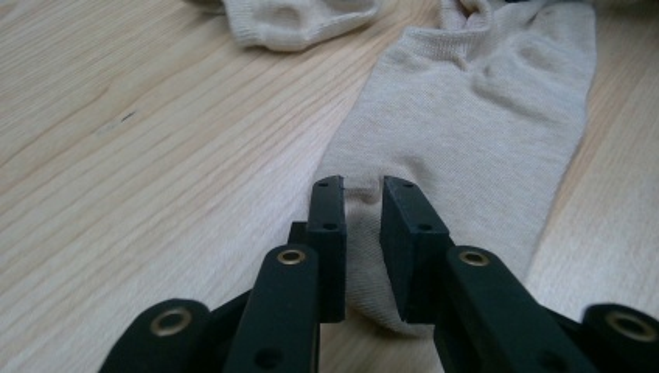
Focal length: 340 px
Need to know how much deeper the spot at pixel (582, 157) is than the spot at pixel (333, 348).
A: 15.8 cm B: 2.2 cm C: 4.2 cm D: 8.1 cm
B
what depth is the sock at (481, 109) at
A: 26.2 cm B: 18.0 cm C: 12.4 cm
C
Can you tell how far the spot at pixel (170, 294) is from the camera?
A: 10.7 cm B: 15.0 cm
A
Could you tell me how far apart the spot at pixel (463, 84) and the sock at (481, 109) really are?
1.5 cm
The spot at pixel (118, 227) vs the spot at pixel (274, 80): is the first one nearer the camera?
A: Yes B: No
A
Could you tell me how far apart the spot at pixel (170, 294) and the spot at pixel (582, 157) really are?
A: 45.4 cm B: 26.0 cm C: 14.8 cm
C
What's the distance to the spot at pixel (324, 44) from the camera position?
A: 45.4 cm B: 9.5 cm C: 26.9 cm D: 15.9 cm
D
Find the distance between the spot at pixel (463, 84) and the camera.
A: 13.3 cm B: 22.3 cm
A
